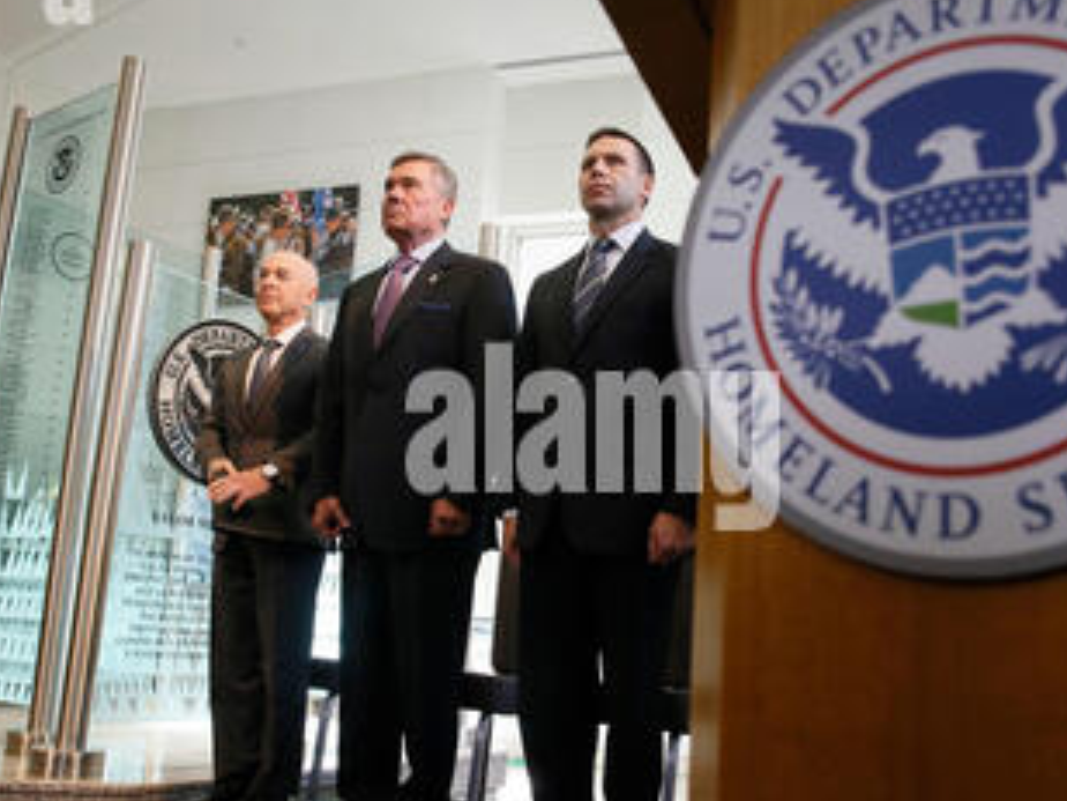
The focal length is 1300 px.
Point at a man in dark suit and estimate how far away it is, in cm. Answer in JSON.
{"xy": [601, 560], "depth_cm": 272.6}
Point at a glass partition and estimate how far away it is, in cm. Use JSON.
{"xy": [25, 407], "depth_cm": 469.6}
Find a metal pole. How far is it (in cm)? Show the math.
Location: (88, 403)
Edges: (32, 764), (129, 57)
Span in pixels = sqrt((129 - 32)^2 + (764 - 57)^2) = 714 px
True span ≈ 231.5 cm
Depth = focal length * true span / span in pixels = 1300 * 231.5 / 714 = 421.5 cm
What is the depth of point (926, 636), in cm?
155.6
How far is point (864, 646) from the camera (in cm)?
157.6
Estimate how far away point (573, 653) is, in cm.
277.2
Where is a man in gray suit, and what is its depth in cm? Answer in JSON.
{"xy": [403, 521], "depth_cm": 298.7}
